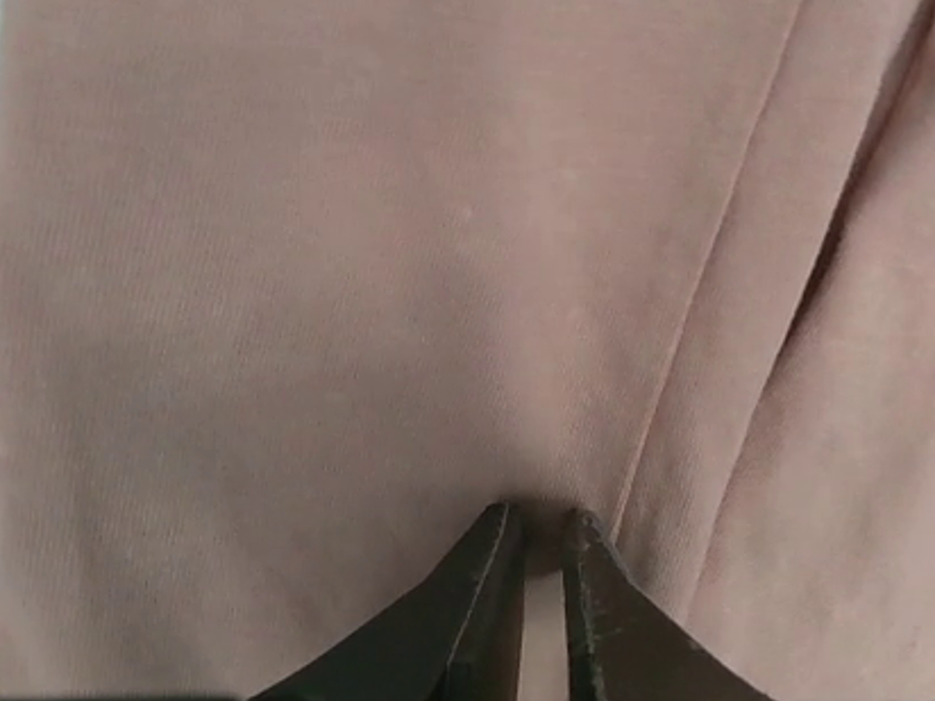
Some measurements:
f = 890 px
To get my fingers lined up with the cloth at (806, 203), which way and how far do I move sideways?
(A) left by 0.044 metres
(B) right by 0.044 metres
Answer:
B
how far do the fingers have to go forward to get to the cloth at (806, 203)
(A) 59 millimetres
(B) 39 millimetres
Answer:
B
